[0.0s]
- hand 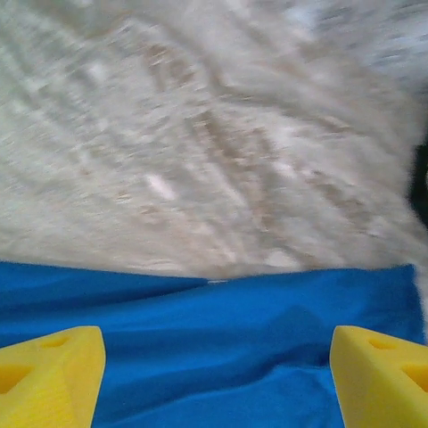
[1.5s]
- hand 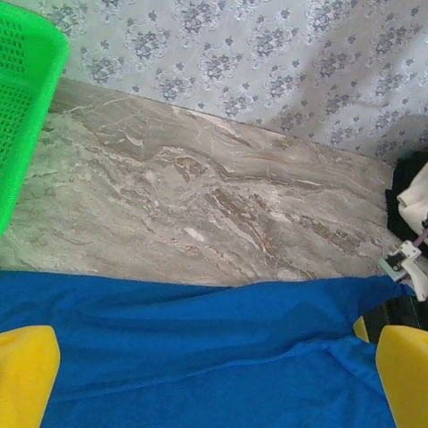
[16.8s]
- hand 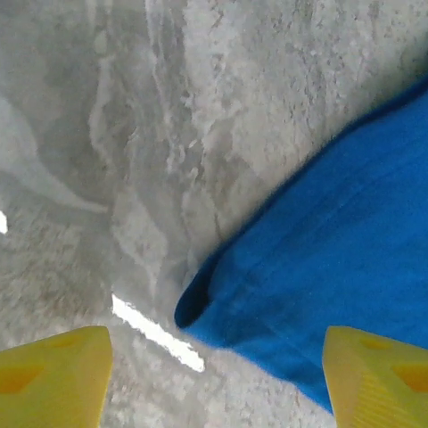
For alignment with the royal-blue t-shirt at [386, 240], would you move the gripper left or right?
Right
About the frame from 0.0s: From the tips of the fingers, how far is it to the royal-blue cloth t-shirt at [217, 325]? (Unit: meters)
Approximately 0.234 m
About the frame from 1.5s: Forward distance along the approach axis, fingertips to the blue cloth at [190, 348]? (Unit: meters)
Approximately 0.235 m
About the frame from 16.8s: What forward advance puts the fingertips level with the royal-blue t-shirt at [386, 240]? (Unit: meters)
Approximately 0.032 m
